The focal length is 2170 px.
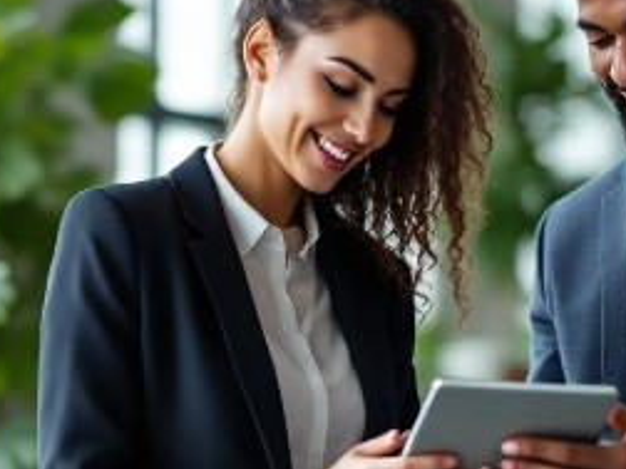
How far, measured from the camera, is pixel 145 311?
6.38 feet

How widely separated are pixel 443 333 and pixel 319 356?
587 centimetres

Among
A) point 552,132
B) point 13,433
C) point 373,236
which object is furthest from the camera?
point 552,132

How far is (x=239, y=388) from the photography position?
194 cm

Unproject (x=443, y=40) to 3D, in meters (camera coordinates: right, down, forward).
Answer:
(0.13, -0.19, 2.13)

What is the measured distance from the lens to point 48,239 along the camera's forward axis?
547 centimetres

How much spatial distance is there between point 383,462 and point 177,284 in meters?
0.27

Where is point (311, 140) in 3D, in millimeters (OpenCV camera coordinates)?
(-1, -89, 2057)

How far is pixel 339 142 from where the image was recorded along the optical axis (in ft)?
6.71

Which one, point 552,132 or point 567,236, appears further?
point 552,132

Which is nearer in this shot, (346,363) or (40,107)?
(346,363)

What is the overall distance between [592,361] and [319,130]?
1.27 ft

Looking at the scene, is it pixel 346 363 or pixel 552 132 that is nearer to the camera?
pixel 346 363

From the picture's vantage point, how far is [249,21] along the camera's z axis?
2159 millimetres

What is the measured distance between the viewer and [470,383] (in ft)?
5.92

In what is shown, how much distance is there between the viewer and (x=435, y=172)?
222cm

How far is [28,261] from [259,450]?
12.1 feet

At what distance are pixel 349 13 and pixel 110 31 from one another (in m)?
3.71

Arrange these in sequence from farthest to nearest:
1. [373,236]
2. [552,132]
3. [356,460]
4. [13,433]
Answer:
[552,132], [13,433], [373,236], [356,460]

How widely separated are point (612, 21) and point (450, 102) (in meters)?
0.18

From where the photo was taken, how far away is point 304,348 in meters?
2.05

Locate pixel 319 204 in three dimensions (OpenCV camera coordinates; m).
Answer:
(0.01, -0.03, 2.17)

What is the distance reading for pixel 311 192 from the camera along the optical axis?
6.96 feet
